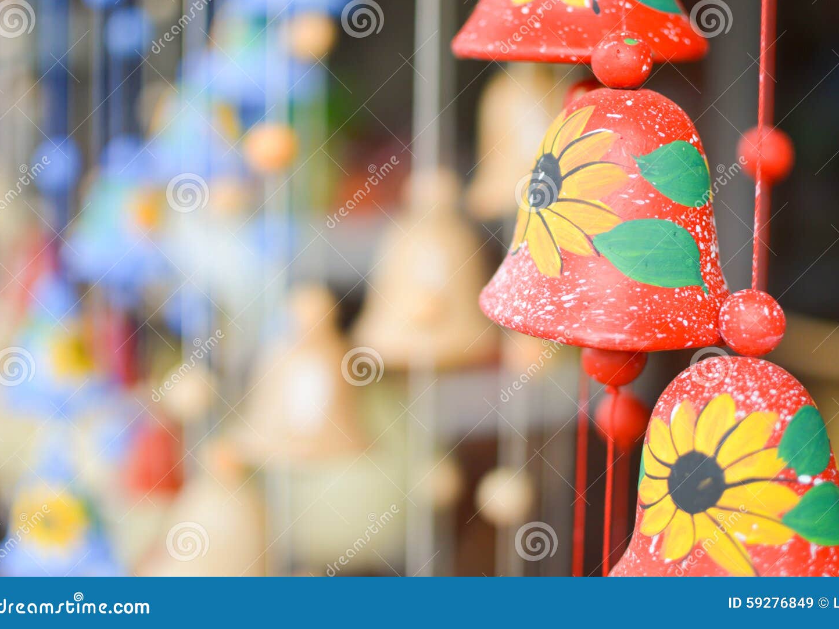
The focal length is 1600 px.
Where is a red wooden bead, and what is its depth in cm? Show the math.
Position in the image: (752, 322)
Edges: (730, 296), (773, 349)
Apparent span = sqrt((773 - 730)**2 + (349 - 296)**2) = 68 px
Physical span ~ 1.8 cm
Distance = focal length * physical span / apparent span = 1600 * 1.8 / 68 = 42.4 cm
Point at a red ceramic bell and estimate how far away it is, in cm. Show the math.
Position in the image: (742, 481)
Edges: (663, 392), (825, 574)
Apparent span = sqrt((825 - 663)**2 + (574 - 392)**2) = 244 px
Physical span ~ 6.4 cm
Distance = focal length * physical span / apparent span = 1600 * 6.4 / 244 = 42.0 cm
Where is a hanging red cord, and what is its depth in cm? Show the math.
Position in the image: (580, 480)
Edges: (576, 576), (584, 373)
Apparent span = sqrt((584 - 576)**2 + (576 - 373)**2) = 203 px
Physical span ~ 6.7 cm
Distance = focal length * physical span / apparent span = 1600 * 6.7 / 203 = 52.8 cm
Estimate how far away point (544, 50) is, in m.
0.48
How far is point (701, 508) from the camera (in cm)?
42.1
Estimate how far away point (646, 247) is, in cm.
44.0
